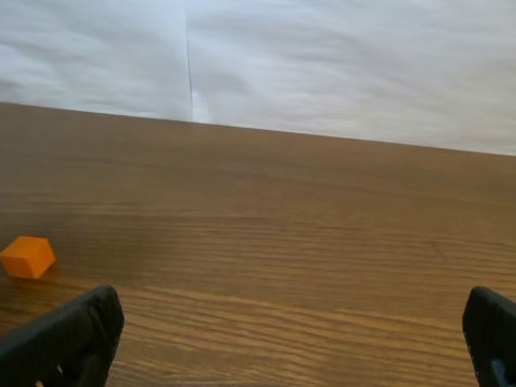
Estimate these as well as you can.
The estimated depth of the orange cube from the camera is 30cm.
Compared with the jaws, the orange cube is off to the left.
